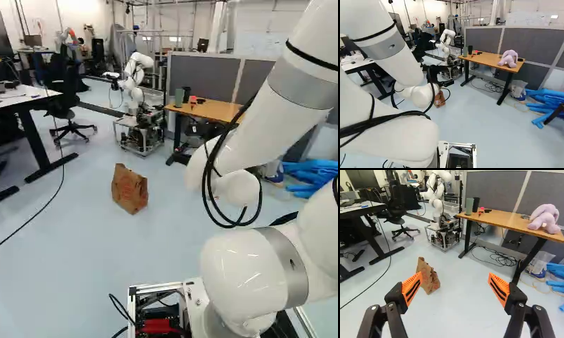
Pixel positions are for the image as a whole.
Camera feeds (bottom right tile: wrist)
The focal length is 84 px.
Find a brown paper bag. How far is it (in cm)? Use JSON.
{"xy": [430, 281], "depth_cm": 91.2}
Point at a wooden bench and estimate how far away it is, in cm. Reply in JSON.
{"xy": [501, 221], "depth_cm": 89.9}
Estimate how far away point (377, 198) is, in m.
3.181
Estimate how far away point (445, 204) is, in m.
1.547
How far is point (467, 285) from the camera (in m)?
1.093
